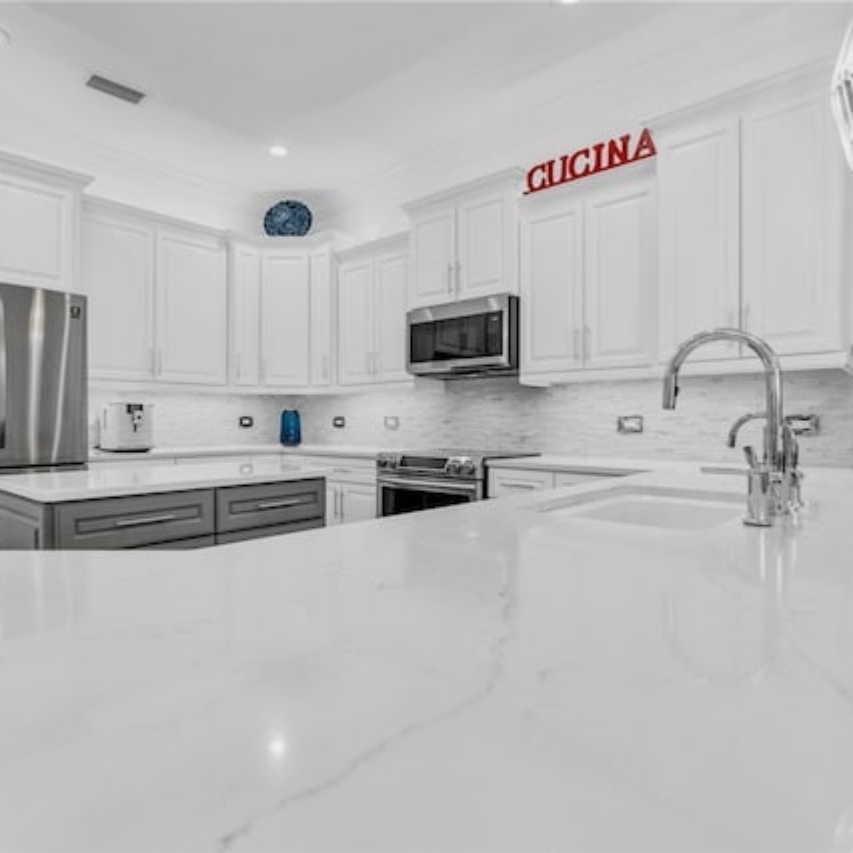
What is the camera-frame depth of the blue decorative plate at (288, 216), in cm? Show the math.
Opposite edges: (263, 218), (313, 218)
Physical span across the line of sight ~ 40.6 cm
Span in pixels = 313 - 263 = 50 px
Focal length ~ 620 px
Distance = focal length * physical span / span in pixels = 620 * 40.6 / 50 = 503.4 cm
